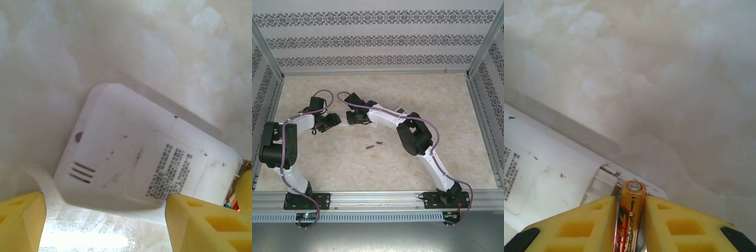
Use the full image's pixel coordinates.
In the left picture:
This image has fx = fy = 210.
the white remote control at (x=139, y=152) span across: 49 millimetres
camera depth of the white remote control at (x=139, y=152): 88 millimetres
